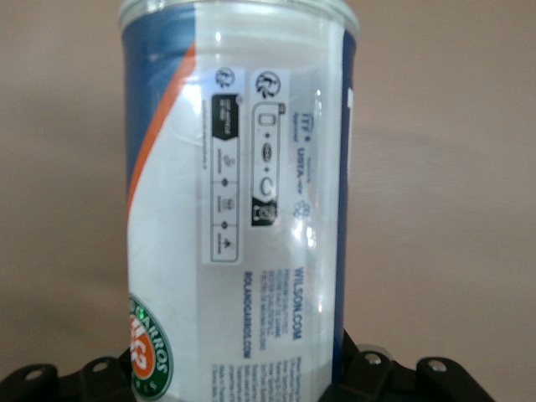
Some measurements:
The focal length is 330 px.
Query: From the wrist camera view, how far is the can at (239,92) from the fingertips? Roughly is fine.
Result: 5 inches
